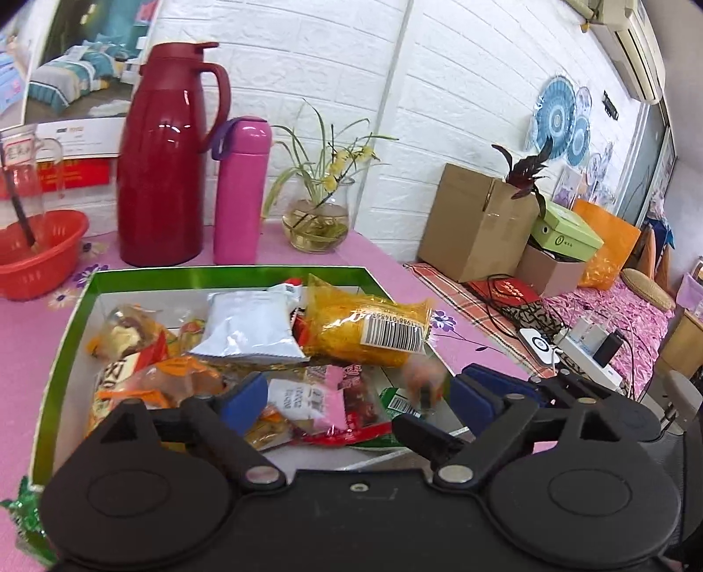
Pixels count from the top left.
- Could you check if the box @ 220,278 is closer to the camera than 40 cm? Yes or no?
= Yes.
- Guess how far pixel 486,500 is from the lens. (Unit: cm) Leave out the unit.
= 5
- Checking: how far is pixel 270,269 from my camera right now? (Unit: cm) Leave out the unit.
= 30
- Let me know the depth of pixel 264,53. (Unit: cm) Leave out the unit.
= 39
- How far is pixel 339,214 to the box @ 220,278? (Unit: cm) Leave out the unit.
= 27
